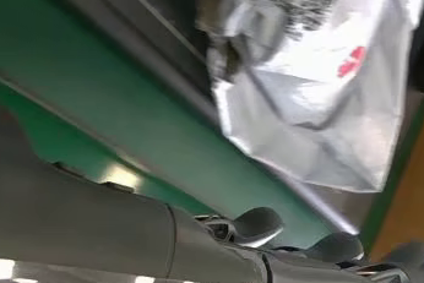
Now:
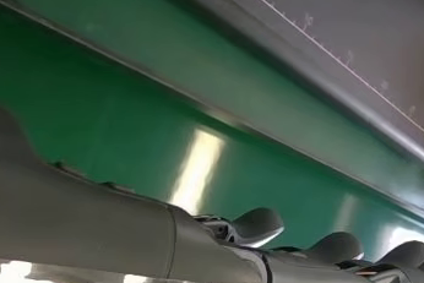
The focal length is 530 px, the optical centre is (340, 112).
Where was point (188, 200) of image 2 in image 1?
hidden
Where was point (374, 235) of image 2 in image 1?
out of view
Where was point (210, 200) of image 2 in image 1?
hidden
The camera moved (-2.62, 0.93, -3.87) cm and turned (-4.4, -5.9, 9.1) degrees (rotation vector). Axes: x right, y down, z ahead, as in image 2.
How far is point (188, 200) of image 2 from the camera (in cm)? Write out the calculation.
In image 1: hidden, so can't triangulate
Depth by eye ≈ 32.9 cm
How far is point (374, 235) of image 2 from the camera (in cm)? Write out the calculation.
In image 1: out of view, so can't triangulate
Depth by eye ≈ 50.6 cm
